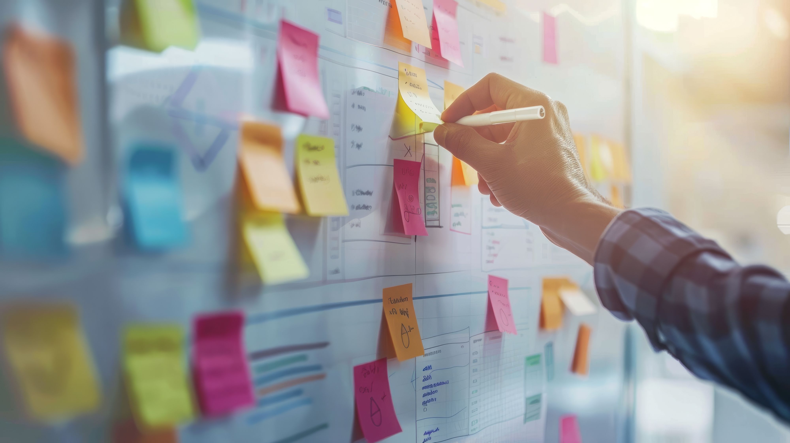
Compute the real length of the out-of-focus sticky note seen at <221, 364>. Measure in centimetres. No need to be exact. Roughly 8 cm.
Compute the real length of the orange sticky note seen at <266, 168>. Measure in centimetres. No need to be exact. Roughly 8 cm.
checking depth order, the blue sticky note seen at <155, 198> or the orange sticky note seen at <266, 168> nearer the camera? The blue sticky note.
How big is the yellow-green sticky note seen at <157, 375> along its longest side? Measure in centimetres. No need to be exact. Roughly 7 cm.
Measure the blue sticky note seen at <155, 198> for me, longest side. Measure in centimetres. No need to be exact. Roughly 7 cm.
